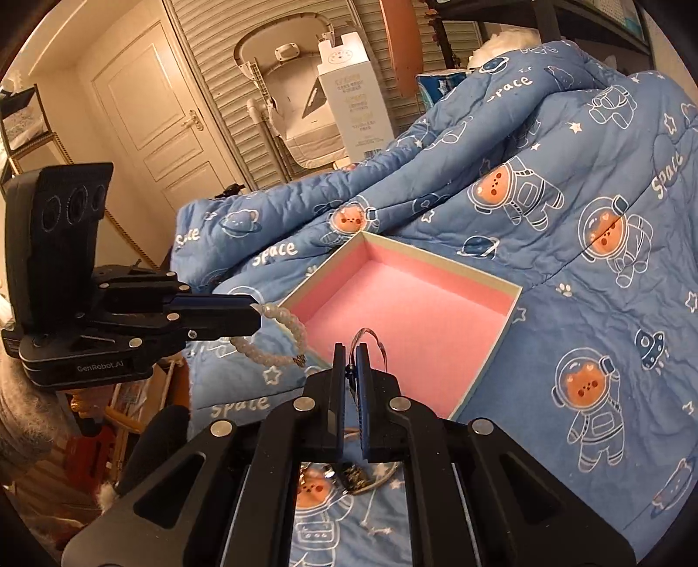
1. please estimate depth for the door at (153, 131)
147.6 cm
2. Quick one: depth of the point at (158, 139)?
153.6 cm
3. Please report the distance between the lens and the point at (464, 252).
31.5 cm
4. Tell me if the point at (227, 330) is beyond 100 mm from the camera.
Yes
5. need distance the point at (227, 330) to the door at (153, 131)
236.2 cm
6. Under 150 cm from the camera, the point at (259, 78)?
Yes
